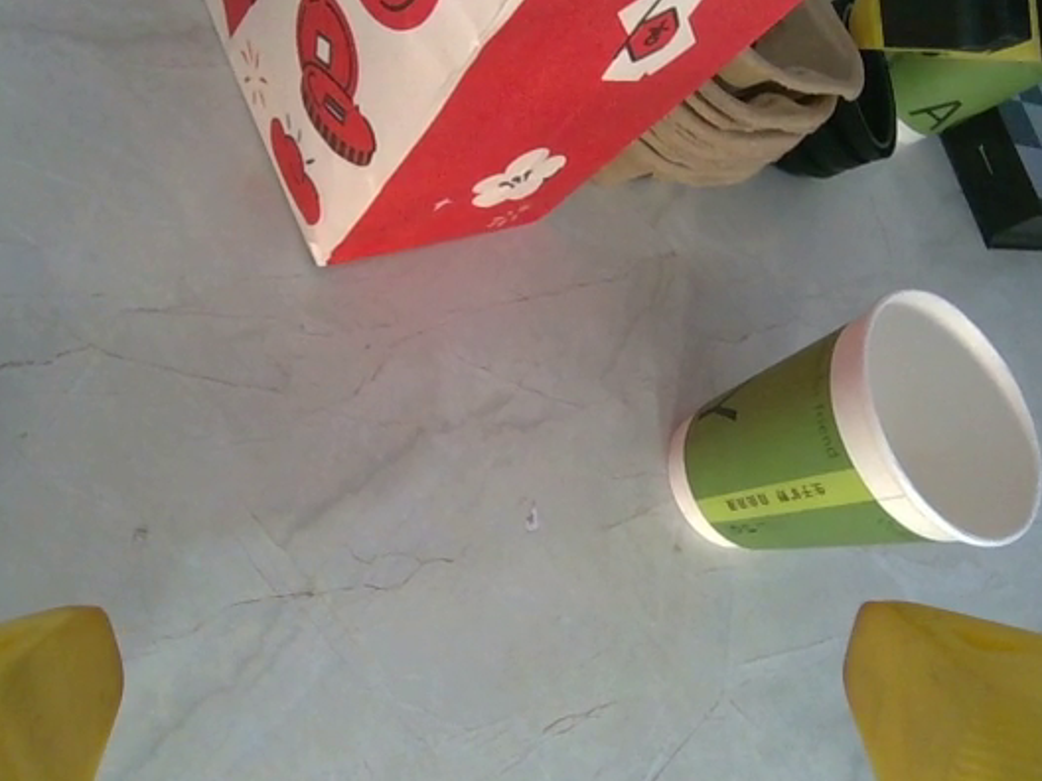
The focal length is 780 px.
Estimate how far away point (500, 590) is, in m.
0.28
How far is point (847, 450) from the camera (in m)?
0.24
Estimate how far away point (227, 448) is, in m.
0.25
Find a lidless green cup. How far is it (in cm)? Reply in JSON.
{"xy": [904, 405], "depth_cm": 30.1}
